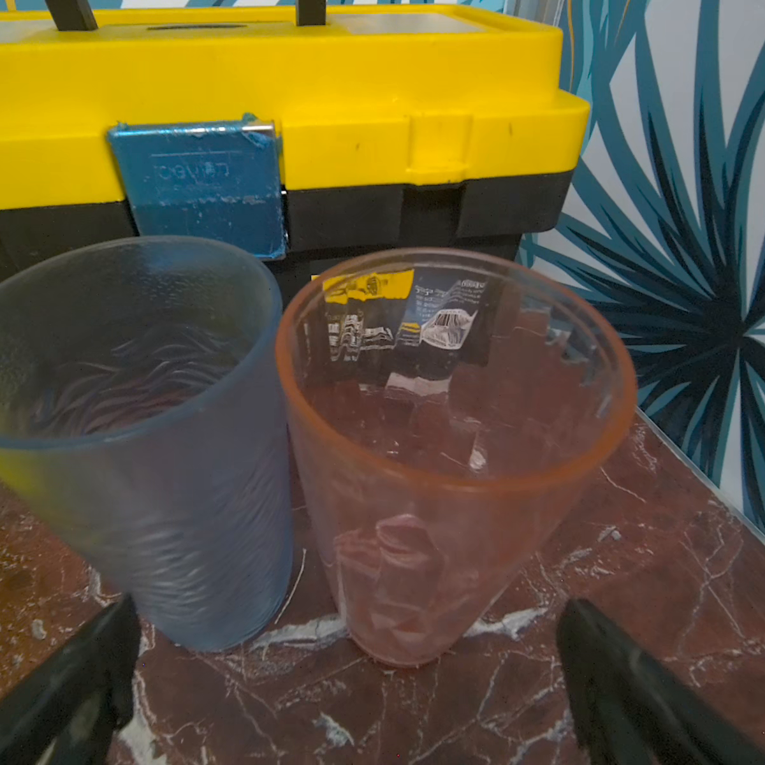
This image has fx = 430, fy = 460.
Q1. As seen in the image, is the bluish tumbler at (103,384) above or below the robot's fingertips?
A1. In the image, the bluish tumbler at (103,384) is above the robot's fingertips.

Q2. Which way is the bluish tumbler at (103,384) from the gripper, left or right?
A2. Left, no doubt.

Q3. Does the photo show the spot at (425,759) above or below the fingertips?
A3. The spot at (425,759) appears below the fingertips in the photo.

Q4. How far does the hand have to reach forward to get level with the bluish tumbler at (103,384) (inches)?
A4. About 3.1 inches.

